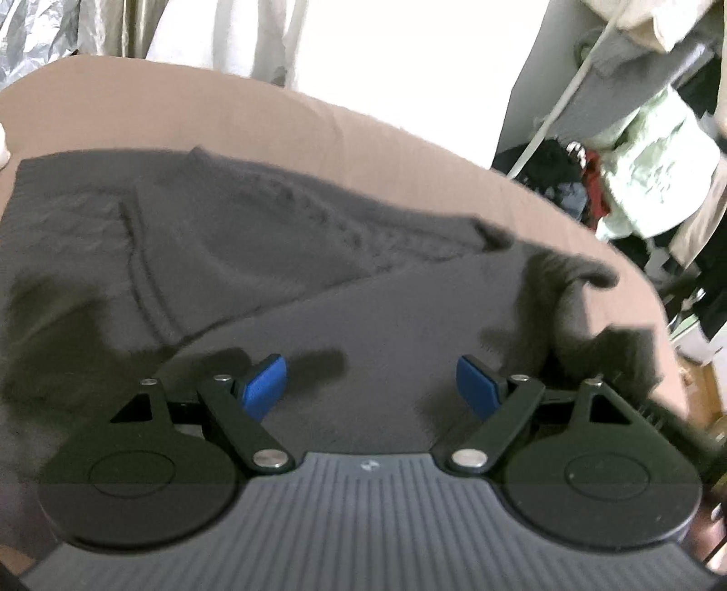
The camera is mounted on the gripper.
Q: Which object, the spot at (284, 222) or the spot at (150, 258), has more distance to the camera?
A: spot at (284, 222)
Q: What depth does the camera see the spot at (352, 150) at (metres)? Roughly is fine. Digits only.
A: 0.37
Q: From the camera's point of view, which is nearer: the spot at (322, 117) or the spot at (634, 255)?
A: spot at (322, 117)
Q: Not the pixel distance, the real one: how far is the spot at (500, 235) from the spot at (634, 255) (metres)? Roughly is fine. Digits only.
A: 1.08
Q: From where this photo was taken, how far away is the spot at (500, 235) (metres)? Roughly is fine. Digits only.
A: 0.34
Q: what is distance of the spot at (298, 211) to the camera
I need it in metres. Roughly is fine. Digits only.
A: 0.27
